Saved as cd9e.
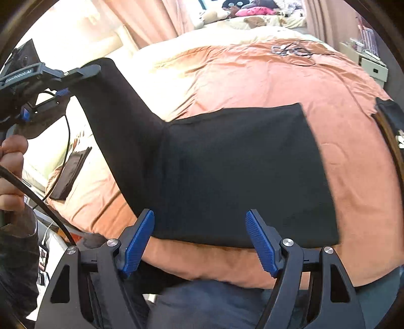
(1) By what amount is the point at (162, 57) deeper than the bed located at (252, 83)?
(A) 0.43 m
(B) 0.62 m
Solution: (A) 0.43 m
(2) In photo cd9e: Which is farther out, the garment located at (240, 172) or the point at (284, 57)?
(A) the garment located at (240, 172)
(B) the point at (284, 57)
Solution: (B) the point at (284, 57)
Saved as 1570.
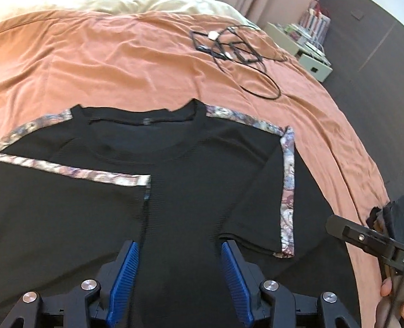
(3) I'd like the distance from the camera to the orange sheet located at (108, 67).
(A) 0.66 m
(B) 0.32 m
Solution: (B) 0.32 m
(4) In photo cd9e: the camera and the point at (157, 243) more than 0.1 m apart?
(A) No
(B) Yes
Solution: (B) Yes
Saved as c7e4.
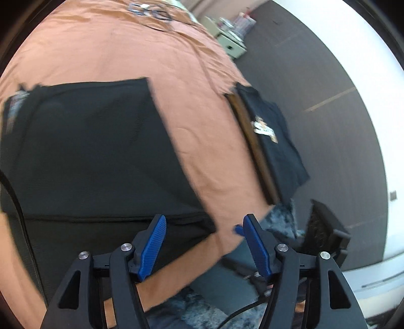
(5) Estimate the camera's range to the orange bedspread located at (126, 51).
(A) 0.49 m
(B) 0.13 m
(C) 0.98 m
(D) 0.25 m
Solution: (D) 0.25 m
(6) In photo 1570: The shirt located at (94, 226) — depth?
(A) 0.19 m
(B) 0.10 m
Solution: (A) 0.19 m
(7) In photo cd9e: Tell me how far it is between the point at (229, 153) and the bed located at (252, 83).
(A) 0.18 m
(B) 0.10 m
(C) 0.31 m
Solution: (C) 0.31 m
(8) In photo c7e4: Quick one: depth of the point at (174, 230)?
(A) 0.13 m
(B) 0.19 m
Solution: (B) 0.19 m
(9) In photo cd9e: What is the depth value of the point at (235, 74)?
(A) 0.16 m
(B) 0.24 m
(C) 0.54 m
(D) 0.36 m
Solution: (C) 0.54 m
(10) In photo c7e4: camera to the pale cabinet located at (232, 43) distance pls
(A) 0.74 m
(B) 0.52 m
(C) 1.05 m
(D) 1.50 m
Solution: (C) 1.05 m
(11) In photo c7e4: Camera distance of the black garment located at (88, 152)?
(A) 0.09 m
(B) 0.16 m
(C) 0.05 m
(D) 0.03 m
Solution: (B) 0.16 m
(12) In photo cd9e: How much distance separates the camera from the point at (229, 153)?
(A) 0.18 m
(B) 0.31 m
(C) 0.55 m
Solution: (B) 0.31 m
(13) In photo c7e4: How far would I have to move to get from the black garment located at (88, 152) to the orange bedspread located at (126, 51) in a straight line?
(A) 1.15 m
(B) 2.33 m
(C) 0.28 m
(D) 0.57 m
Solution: (C) 0.28 m
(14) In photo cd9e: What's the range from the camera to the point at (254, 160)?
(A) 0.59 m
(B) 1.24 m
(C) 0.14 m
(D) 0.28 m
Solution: (D) 0.28 m
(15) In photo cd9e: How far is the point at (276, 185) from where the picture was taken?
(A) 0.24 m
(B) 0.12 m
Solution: (A) 0.24 m
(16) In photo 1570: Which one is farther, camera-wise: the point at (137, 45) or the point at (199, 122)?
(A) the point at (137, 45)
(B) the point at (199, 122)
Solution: (A) the point at (137, 45)
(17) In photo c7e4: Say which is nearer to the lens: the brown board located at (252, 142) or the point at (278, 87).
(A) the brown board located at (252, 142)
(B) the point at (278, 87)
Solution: (A) the brown board located at (252, 142)
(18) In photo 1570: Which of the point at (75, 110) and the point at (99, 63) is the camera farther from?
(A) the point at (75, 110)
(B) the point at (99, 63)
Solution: (B) the point at (99, 63)
